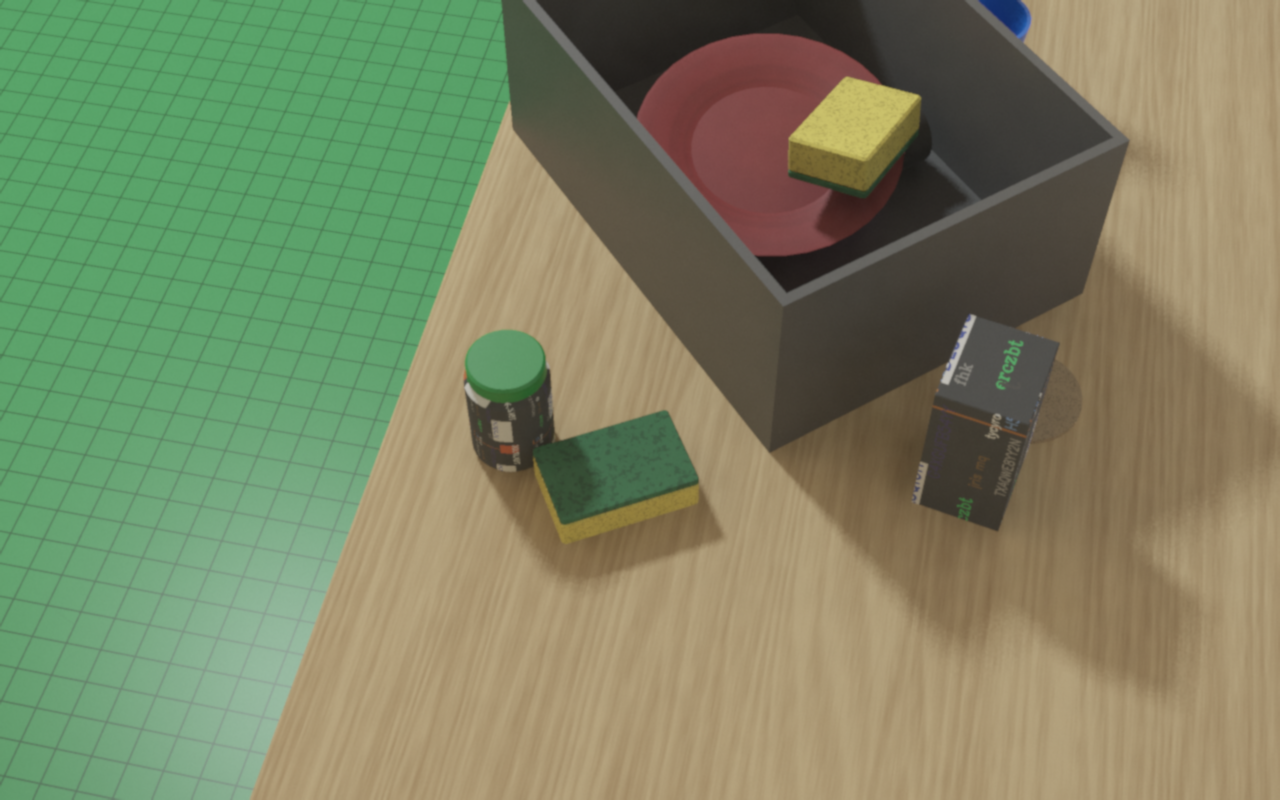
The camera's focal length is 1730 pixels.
Looking at this photo, is the box @ (983, 421) farther from the camera than the plate @ (747, 132)? No.
What is the true 3D distance from the jar @ (508, 399) to the spot at pixel (1215, 48)? Give it in m. No need to be exact. About 0.8 m.
Tell me the distance from the viewpoint to the sponge @ (615, 476). Give it in m. No need to be exact. About 1.2 m.
